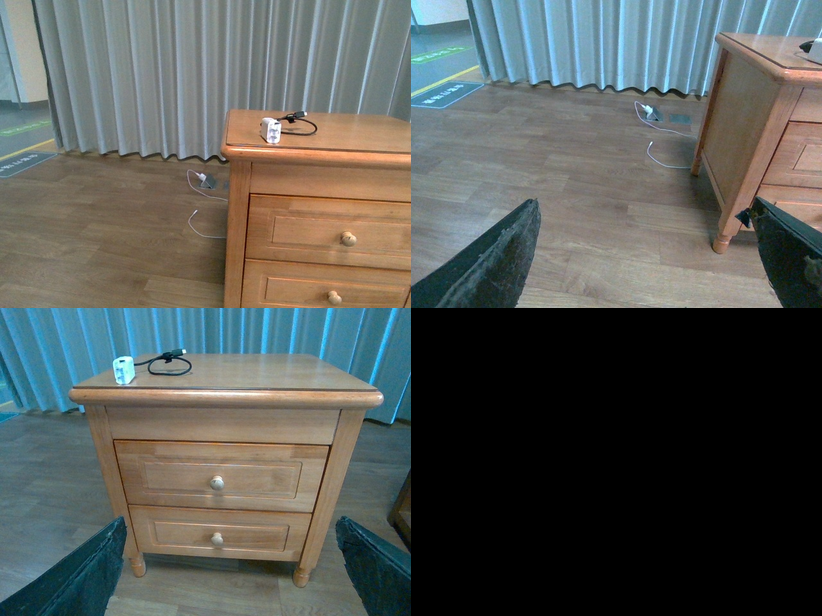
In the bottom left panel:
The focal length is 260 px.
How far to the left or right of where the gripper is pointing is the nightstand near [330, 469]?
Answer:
20.8 cm to the right.
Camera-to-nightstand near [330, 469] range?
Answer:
Approx. 44.1 cm.
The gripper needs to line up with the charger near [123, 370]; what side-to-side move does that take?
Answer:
13.5 cm to the left.
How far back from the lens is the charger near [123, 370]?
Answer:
Approx. 39.1 cm.
